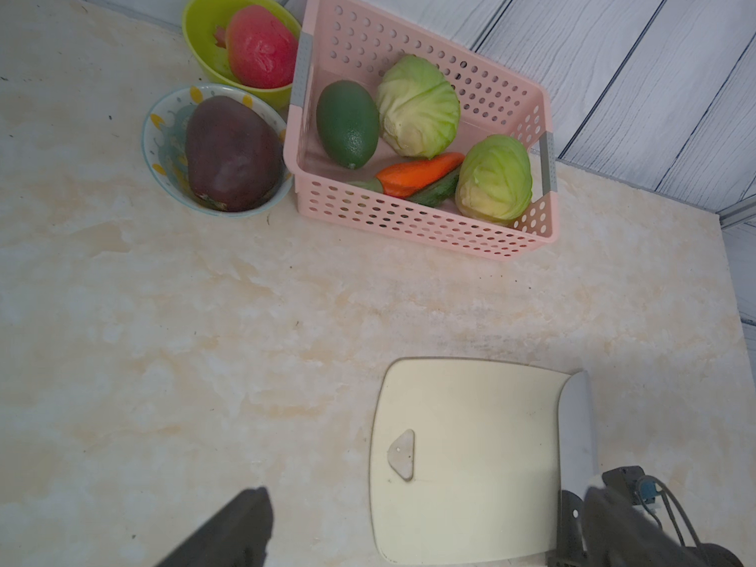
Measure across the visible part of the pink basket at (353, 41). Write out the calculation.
Actual size ≈ 21.8 cm
Edges: (405, 238), (449, 42)
Apparent size = √((449 − 405)² + (238 − 42)²) = 201 px
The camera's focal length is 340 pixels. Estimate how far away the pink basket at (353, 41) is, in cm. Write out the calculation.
Depth = focal length × actual size / apparent size = 340 × 21.8 / 201 = 36.9 cm
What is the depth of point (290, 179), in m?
0.309
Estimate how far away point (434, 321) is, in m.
0.389
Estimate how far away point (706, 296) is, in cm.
60.1
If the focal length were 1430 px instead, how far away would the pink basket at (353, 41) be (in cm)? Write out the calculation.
Depth = focal length × actual size / apparent size = 1430 × 21.8 / 201 = 155.1 cm
